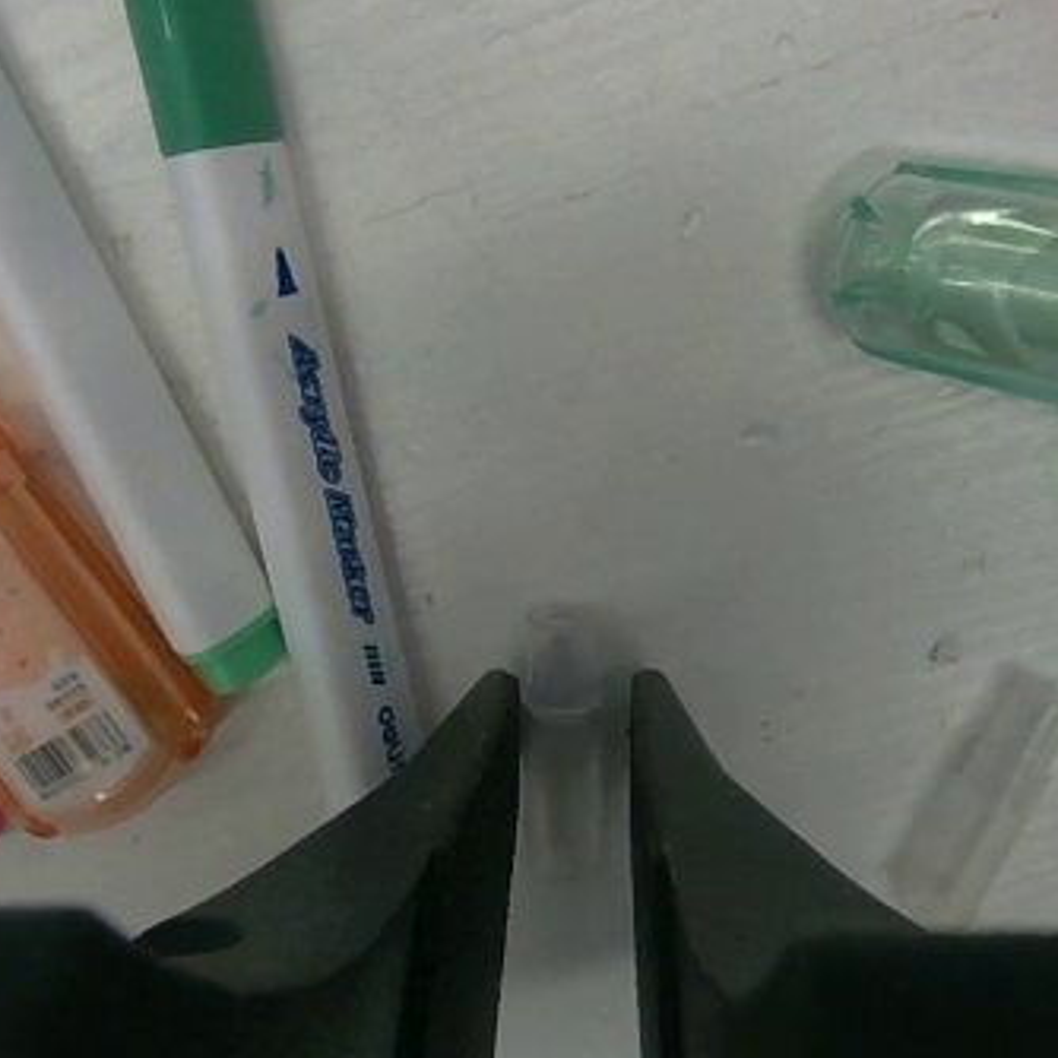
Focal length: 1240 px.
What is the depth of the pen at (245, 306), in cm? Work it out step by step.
True size ≈ 1.1 cm
Opposite edges: (206, 316), (314, 291)
Size in the image = √((314 - 206)² + (316 - 291)²) = 111 px
Depth = focal length × true size / size in the image = 1240 × 1.1 / 111 = 12.3 cm
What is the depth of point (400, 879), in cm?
8.7
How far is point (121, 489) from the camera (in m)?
0.134
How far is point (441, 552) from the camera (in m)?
0.145
